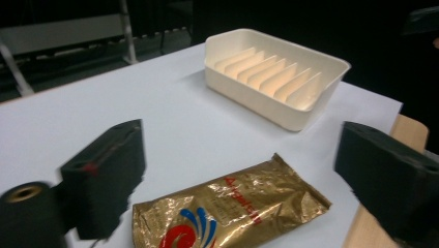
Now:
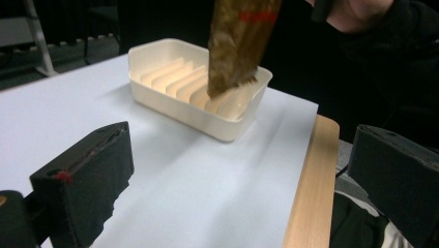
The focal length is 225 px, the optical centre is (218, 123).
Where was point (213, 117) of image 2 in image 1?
[282, 105]
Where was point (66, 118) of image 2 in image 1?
[151, 97]
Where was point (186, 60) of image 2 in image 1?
[258, 49]
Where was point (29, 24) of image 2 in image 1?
[121, 19]
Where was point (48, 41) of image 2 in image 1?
[133, 34]
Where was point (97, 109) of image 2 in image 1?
[175, 91]
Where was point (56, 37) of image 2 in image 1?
[139, 31]
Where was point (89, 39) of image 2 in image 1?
[165, 32]
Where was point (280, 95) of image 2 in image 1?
[356, 90]
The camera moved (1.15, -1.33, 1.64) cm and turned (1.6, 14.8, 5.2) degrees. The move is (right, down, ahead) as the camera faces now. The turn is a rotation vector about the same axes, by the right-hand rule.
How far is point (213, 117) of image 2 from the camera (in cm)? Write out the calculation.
In image 1: (282, 105)
Lens distortion: small
Without the rotation = (282, 105) rotated by (-1.6, -14.8, -5.2) degrees = (221, 109)
Parallax in x = 221 − 213 = 8 px, too small to triangulate
Depth by eye ≈ 33.5 cm
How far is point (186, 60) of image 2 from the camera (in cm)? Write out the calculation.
In image 1: (258, 49)
Lens distortion: small
Without the rotation = (258, 49) rotated by (-1.6, -14.8, -5.2) degrees = (193, 56)
Parallax in x = 193 − 186 = 7 px, too small to triangulate
Depth by eye ≈ 45.9 cm
